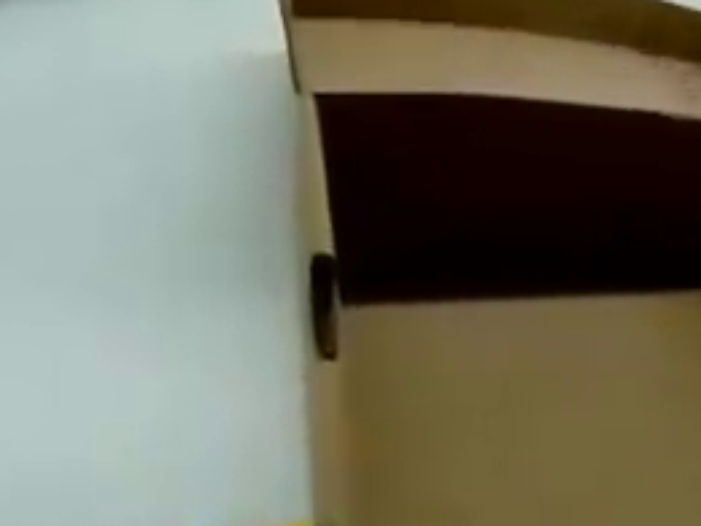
Q1. I'm trying to figure out if point column 696, row 71 or the shoe box located at column 586, row 362 is closer to the camera. Which?
A1. shoe box located at column 586, row 362

Q2. Which one is more distant from the lens: point column 324, row 330 or point column 634, row 441?
A2. point column 634, row 441

Q3. From where the camera is, is point column 616, row 6 the more distant one compared to point column 524, row 395? Reply YES or NO.
A3. YES.

Q4. Where along the depth axis is point column 41, row 49, counting from the camera in centimeters? Leave out the unit.
A4. 32.2

Q5. So how far is the shoe box located at column 586, row 362 from point column 41, row 49 in centimeters? Leave out the unit.
A5. 36.8

